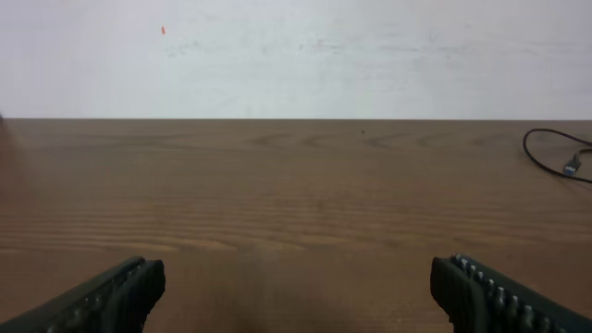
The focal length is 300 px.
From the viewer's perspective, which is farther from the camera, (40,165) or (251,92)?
(251,92)

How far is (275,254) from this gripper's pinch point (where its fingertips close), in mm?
227

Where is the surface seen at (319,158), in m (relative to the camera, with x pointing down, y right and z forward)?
(-0.013, 0.034, 0.483)

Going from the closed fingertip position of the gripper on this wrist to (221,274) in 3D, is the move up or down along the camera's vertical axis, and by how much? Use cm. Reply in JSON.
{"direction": "down", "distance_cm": 7.0}

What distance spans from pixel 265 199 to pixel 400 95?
1.235 ft

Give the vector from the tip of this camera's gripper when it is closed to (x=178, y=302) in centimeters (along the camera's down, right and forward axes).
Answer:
(8.6, -10.6, 17.0)

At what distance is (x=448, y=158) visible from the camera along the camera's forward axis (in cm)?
48.9

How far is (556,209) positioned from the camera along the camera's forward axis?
0.380m

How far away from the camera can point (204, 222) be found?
0.353 meters

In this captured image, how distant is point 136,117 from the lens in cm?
60.4

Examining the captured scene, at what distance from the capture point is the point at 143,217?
35.8 centimetres

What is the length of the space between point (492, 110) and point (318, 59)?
15.27 inches

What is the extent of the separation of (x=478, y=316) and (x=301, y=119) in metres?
0.562

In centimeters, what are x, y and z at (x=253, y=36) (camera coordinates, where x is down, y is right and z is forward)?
(-23.3, -7.9, 53.4)

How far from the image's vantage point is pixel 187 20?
51.7cm

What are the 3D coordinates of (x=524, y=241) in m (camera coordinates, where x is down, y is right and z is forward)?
(0.084, 0.252, 0.332)

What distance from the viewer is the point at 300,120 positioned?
60.9cm

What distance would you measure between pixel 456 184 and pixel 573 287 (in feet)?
0.568

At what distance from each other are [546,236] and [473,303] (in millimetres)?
365

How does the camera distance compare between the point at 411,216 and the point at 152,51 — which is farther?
the point at 152,51

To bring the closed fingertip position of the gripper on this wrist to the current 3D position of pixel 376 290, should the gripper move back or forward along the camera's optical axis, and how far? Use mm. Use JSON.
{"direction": "forward", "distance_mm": 181}

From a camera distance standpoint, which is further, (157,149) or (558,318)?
(157,149)

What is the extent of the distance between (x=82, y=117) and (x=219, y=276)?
513 millimetres

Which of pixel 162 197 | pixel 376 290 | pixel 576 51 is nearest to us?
pixel 376 290

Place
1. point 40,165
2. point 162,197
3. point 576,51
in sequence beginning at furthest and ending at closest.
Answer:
point 576,51
point 40,165
point 162,197

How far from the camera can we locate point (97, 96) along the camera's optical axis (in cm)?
57.6

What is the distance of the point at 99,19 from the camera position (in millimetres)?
511
